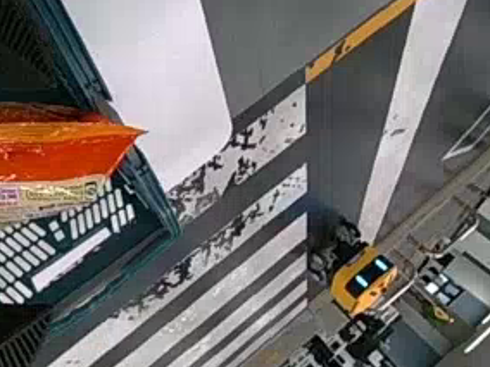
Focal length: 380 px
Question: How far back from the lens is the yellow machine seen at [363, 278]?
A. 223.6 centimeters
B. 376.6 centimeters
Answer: B

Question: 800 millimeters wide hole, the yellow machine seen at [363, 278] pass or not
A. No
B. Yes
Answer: B

